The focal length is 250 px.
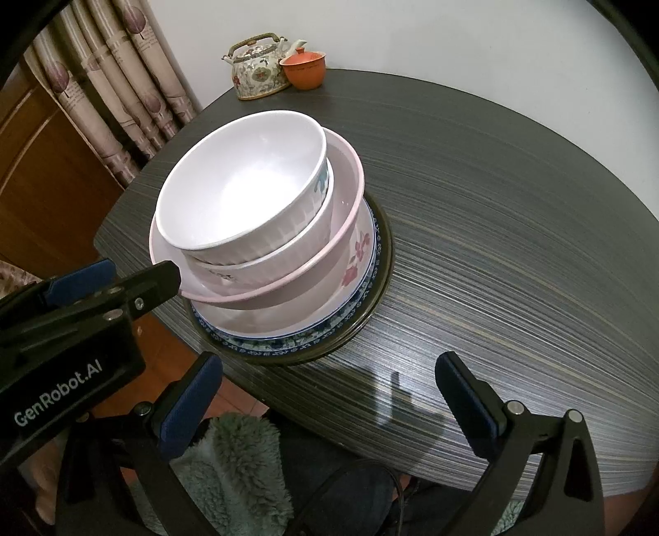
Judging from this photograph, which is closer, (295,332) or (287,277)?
(287,277)

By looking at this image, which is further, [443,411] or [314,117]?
[314,117]

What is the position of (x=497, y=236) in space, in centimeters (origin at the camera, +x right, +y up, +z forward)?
(17.3, 4.2, 21.9)

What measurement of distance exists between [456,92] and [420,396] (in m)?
0.501

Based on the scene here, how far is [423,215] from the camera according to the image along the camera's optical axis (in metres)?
0.240

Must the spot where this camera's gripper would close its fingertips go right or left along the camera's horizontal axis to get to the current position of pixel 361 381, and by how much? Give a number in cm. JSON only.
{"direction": "right", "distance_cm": 2.4}

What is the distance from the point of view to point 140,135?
1.877 ft

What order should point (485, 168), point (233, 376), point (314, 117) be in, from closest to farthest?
point (233, 376) < point (485, 168) < point (314, 117)

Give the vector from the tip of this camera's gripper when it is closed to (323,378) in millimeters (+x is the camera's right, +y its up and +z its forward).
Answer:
(-6, -44, 64)

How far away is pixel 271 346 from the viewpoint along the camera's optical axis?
0.609 ft

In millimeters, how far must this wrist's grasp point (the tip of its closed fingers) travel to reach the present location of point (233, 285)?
64

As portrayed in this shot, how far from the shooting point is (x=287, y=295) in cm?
14.5

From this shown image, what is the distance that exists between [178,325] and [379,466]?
0.235 m

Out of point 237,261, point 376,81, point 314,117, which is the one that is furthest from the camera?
point 376,81

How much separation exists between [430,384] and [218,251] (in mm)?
177

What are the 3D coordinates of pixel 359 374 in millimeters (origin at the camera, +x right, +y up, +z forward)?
(23, -76, 191)

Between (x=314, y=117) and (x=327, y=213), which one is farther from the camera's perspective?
(x=314, y=117)

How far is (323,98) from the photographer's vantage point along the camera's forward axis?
0.362 m

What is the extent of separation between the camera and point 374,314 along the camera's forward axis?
0.209 metres

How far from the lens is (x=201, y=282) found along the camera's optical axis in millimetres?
144

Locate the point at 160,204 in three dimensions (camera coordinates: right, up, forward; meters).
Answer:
(-0.105, 0.045, 0.126)

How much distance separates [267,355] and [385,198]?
0.624ft

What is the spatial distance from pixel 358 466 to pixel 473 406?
140mm

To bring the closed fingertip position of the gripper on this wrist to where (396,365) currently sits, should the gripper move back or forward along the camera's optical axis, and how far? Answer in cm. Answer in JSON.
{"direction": "forward", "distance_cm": 5.9}

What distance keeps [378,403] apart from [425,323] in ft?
0.247

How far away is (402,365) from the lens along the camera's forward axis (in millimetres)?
188

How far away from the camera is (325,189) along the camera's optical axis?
5.11 inches
